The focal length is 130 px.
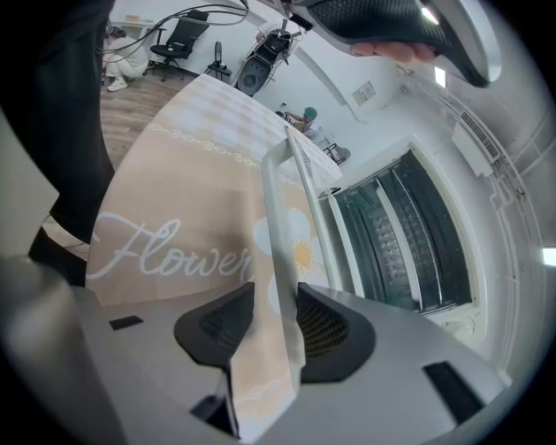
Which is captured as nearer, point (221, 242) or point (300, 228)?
point (221, 242)

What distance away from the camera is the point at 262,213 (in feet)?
0.621

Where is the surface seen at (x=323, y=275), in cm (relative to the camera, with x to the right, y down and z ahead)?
(8.2, 9.6, 22.7)

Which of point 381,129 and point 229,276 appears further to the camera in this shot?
point 381,129

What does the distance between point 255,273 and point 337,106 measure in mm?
3823

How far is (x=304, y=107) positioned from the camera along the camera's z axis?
2.400 meters

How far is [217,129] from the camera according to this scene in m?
0.193

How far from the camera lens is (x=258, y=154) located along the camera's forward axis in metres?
0.244

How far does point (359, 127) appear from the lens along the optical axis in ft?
8.886

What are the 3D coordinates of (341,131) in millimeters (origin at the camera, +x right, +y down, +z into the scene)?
(1740, -2470, 3007)

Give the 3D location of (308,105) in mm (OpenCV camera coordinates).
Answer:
(677, -2594, 2359)

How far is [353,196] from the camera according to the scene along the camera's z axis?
0.348 m

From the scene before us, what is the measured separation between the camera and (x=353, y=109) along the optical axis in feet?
7.846

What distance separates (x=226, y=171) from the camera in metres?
0.175

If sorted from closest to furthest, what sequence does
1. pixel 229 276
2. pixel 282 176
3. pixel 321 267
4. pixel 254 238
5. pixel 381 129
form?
pixel 229 276 → pixel 254 238 → pixel 321 267 → pixel 282 176 → pixel 381 129

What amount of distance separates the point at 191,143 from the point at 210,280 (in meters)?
0.177

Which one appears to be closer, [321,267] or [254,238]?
[254,238]

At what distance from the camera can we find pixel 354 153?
2.844 metres

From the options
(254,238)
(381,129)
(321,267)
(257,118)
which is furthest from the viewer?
(381,129)

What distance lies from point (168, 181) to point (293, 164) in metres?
0.290

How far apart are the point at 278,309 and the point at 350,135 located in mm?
4118

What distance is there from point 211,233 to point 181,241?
0.031 m

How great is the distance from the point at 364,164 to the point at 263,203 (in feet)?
0.836
